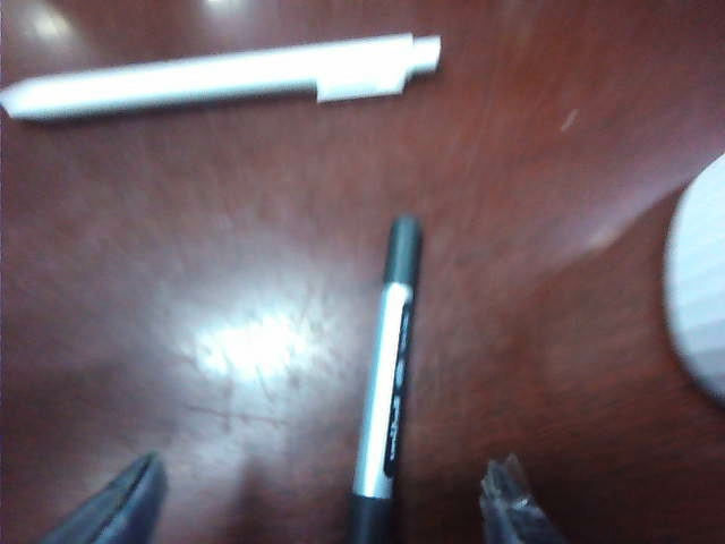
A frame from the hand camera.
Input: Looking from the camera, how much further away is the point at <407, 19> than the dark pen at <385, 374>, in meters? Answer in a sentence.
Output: That's about 0.05 m.
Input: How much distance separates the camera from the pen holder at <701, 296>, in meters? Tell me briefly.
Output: Approximately 0.13 m.
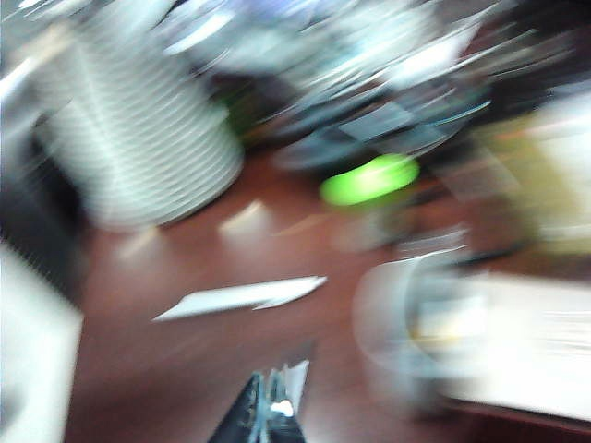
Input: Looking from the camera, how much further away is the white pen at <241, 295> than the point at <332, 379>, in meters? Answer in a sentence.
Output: That's about 0.08 m.
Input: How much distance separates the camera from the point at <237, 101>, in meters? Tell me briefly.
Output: Approximately 0.65 m.
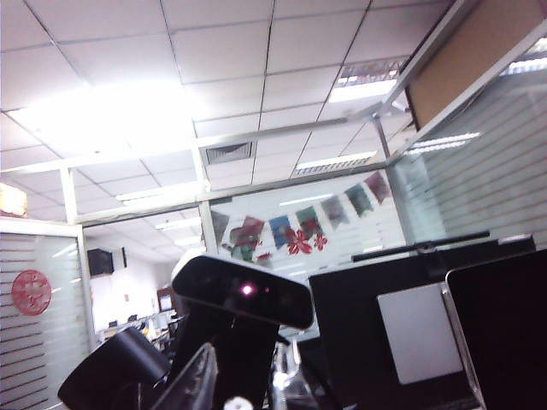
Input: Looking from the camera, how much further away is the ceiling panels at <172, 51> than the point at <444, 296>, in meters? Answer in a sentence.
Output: That's about 1.64 m.
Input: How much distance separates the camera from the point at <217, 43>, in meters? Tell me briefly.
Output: Approximately 2.81 m.
